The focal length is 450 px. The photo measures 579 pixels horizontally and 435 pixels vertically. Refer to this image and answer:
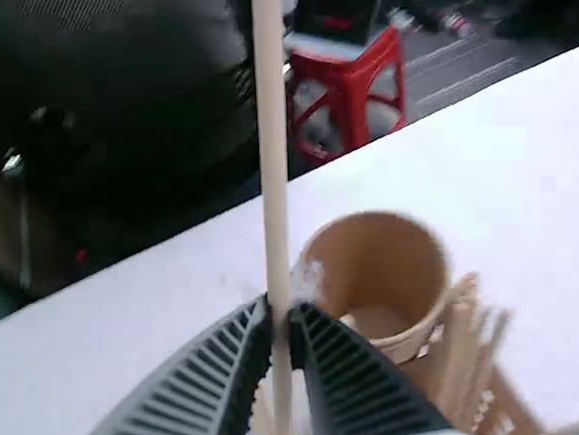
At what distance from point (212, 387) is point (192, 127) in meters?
0.731

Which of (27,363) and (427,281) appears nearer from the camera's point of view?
(427,281)

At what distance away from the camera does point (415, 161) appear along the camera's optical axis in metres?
0.522

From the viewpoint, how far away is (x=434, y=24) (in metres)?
2.046

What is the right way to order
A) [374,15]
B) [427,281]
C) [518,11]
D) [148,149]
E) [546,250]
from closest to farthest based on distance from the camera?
[427,281], [546,250], [148,149], [374,15], [518,11]

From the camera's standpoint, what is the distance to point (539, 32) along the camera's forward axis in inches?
73.80

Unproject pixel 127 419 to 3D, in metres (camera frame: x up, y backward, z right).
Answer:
(-0.037, -0.084, -0.030)

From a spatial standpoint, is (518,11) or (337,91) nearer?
(337,91)

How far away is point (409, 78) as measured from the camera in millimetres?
1853

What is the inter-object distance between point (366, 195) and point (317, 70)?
33.74 inches

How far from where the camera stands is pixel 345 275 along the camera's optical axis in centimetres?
27.9

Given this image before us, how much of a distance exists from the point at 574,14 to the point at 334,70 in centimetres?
124.9

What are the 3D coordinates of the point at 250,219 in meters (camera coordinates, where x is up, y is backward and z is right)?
(-0.002, -0.517, -0.044)

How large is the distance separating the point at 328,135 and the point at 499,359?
1.356 metres

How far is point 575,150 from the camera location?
0.485m

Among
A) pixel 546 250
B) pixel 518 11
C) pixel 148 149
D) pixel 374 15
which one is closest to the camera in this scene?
pixel 546 250

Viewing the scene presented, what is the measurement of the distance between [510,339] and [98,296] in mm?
403

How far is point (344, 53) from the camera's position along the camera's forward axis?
122.0 centimetres

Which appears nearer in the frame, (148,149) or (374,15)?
(148,149)

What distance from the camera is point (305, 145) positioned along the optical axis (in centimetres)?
151.6

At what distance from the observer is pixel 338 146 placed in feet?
5.244

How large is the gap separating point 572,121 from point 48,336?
0.614 meters

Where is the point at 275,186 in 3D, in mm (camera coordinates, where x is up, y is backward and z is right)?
(8, -119, -4)
